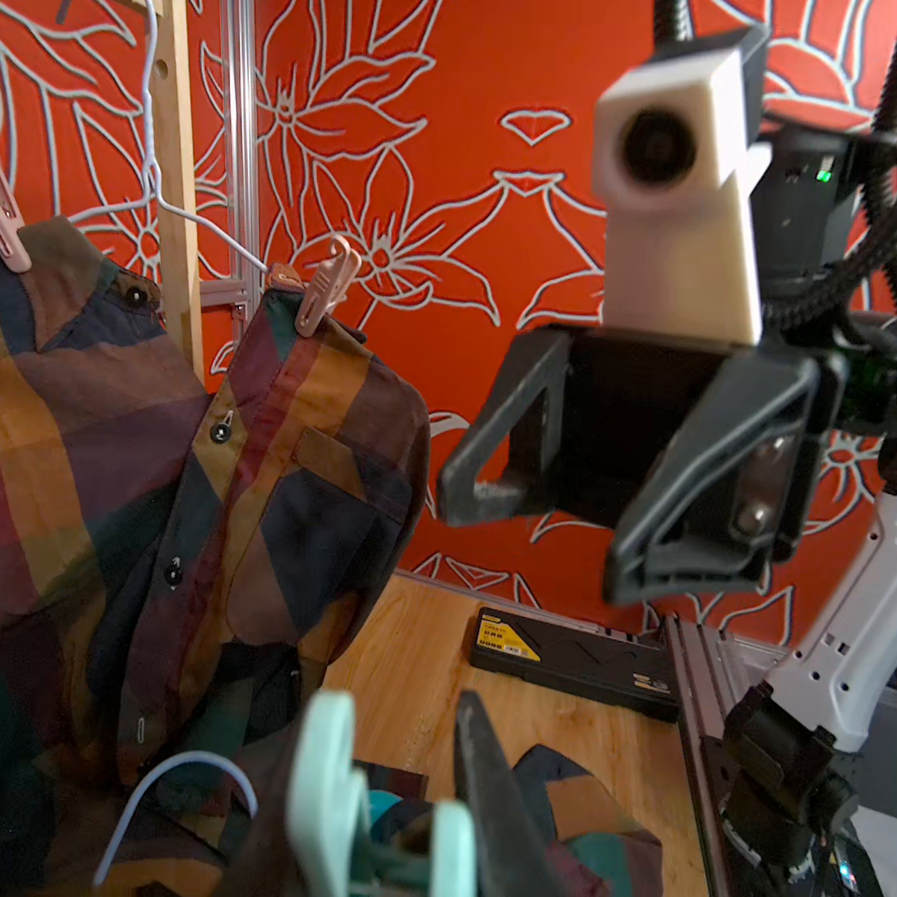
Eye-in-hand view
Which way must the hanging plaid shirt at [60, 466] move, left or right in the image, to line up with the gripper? Right
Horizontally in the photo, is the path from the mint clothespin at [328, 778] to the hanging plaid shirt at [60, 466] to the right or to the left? Left
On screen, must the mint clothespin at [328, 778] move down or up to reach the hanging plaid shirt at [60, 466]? Up
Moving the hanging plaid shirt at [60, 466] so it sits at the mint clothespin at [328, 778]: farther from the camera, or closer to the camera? Closer
